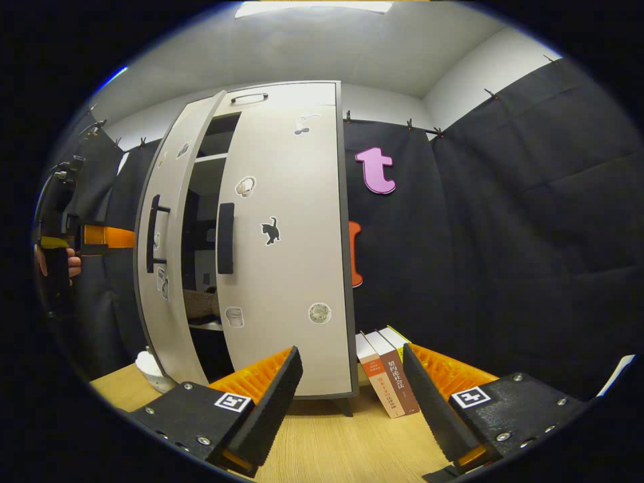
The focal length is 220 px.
### Of the cabinet at column 280, row 94 and the point at column 444, row 299, which lies nearer to the camera?
The cabinet at column 280, row 94

### Of the point at column 331, row 169 and the point at column 426, row 245, which lies nearer to the camera?
The point at column 331, row 169

### Of the point at column 453, row 338 and the point at column 386, row 147, which lies nearer to the camera?
The point at column 453, row 338

### Of the point at column 410, row 326 and the point at column 387, row 352, which lies nearer to the camera?
The point at column 387, row 352

